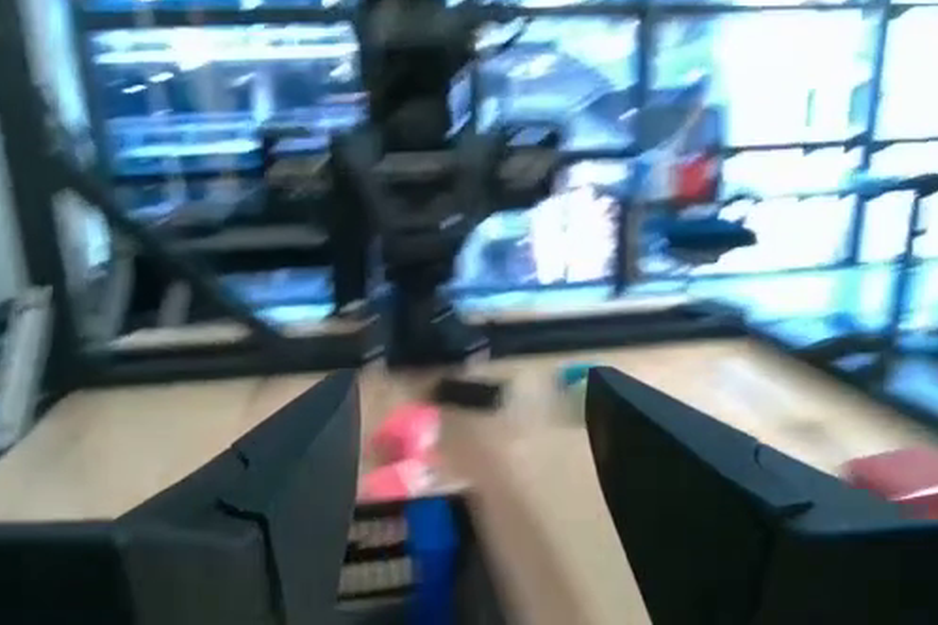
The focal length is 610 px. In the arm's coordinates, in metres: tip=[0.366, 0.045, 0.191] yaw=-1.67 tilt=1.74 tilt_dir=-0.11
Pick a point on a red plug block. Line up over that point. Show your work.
Red plug block: at (404, 439)
Where the gripper would land: below the picture
Error right in the picture: about -0.037 m
Error up in the picture: about 0.308 m
Picture right, in the arm's axes = (cos(yaw), sin(yaw)) = (cos(-1.67), sin(-1.67)) = (-0.099, -0.995)
Picture up, in the arm's axes = (-sin(yaw), cos(yaw)) = (0.995, -0.099)
Move = error right * picture right + error up * picture up = -0.037 * (-0.099, -0.995) + 0.308 * (0.995, -0.099) = (0.310, 0.006) m
Target = tip + move = (0.366, 0.045) + (0.310, 0.006) = (0.676, 0.051) m
Length of the move = sqrt(0.310^2 + 0.006^2) = 0.310 m
Lined up before moving (within 0.02 m)? 0.310 >= 0.02, so no
